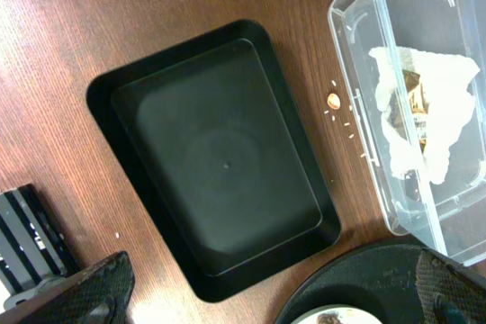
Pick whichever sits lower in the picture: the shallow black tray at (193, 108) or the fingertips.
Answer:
In the picture, the fingertips appear lower than the shallow black tray at (193, 108).
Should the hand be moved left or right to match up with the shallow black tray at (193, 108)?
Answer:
Left.
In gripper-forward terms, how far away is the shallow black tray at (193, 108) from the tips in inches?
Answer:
The shallow black tray at (193, 108) is 9.9 inches ahead.
